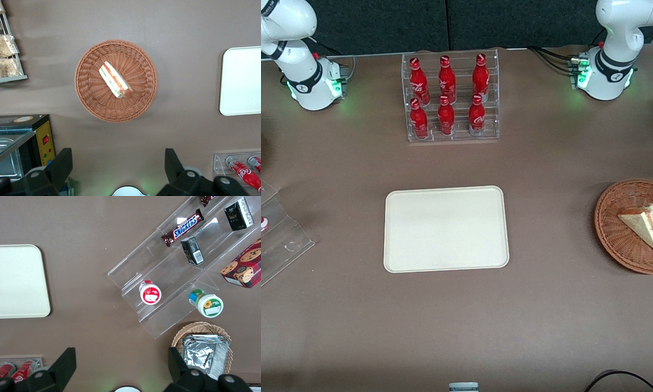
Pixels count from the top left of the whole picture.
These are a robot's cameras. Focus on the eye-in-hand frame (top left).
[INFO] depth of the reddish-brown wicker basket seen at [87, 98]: 593 millimeters
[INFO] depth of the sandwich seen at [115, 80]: 513 millimeters
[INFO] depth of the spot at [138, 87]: 603 millimeters
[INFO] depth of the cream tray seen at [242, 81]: 617 millimeters
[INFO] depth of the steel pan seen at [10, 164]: 557 millimeters
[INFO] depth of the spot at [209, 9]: 557 millimeters
